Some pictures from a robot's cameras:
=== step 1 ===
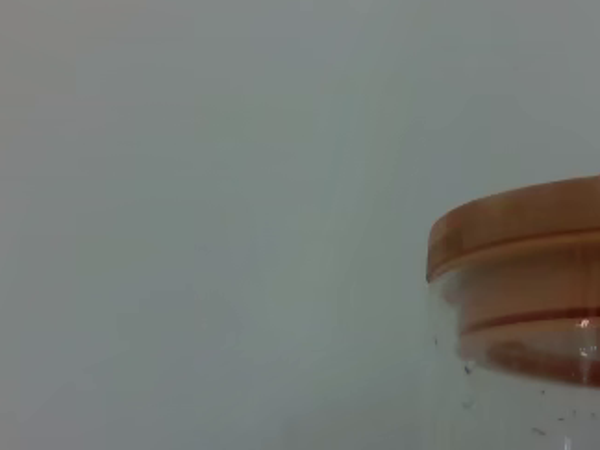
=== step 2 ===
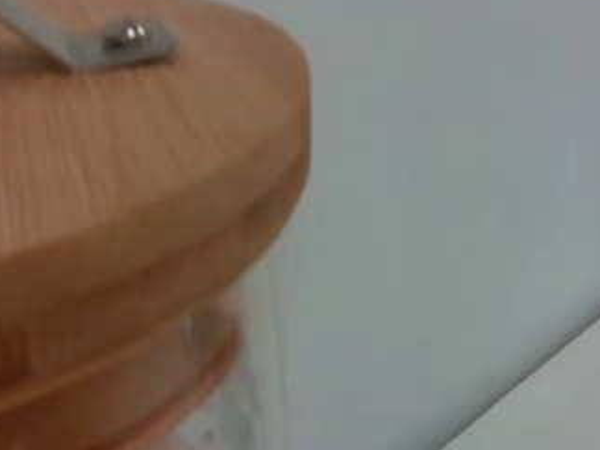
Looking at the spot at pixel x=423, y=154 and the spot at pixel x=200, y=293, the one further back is the spot at pixel x=423, y=154.
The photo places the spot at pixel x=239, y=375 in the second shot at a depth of 18.1 inches.
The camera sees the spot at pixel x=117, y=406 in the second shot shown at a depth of 4.7 inches.
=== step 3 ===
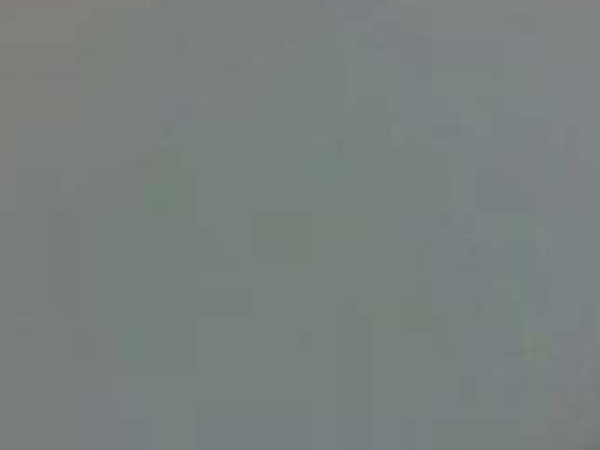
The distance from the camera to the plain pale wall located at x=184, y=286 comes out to 19.8 inches.
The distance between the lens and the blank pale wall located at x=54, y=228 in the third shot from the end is 16.3 inches.
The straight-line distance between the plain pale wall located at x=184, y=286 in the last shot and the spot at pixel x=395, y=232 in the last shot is 3.8 inches.
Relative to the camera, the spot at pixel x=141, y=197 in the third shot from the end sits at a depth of 16.6 inches.
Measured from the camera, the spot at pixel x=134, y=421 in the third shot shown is 19.1 inches away.
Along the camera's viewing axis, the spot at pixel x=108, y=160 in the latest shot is 20.4 inches out.
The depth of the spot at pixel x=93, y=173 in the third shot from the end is 16.7 inches.
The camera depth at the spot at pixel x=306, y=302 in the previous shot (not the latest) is 19.1 inches.
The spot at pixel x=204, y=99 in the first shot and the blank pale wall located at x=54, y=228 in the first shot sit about 3.0 inches from each other.
